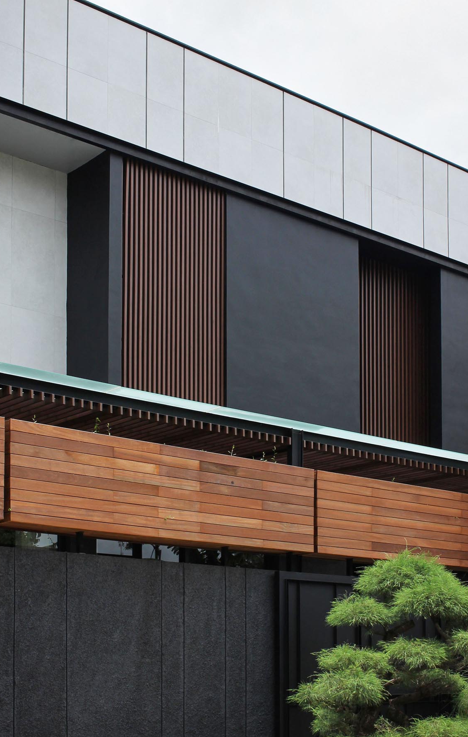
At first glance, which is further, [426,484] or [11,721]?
[426,484]

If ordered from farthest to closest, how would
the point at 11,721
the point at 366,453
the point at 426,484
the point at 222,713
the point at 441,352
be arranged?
1. the point at 441,352
2. the point at 426,484
3. the point at 366,453
4. the point at 222,713
5. the point at 11,721

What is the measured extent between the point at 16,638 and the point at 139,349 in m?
5.93

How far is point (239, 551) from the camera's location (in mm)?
11848

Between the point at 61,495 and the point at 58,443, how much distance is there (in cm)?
48

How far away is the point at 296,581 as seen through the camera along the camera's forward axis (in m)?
11.8

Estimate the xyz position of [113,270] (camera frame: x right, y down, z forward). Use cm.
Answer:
(-163, -132, 1444)

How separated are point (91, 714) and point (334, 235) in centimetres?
976

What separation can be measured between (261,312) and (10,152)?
170 inches

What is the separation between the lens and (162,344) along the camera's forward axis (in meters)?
15.0

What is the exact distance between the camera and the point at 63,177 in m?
15.3

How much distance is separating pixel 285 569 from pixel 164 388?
382 centimetres

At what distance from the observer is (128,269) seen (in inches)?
580

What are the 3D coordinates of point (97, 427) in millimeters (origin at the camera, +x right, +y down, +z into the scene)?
(-1481, 641, 11676)

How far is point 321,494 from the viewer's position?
1205 cm

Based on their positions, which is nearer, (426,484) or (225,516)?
(225,516)

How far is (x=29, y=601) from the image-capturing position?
9637mm

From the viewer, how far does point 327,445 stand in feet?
41.2

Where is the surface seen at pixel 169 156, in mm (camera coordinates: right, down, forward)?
(-927, -3041, 15301)

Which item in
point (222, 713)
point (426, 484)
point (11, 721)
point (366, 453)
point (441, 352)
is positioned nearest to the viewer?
point (11, 721)

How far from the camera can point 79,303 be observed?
14.8 metres

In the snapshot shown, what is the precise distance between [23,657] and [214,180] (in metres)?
8.43

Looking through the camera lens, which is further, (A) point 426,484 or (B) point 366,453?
(A) point 426,484
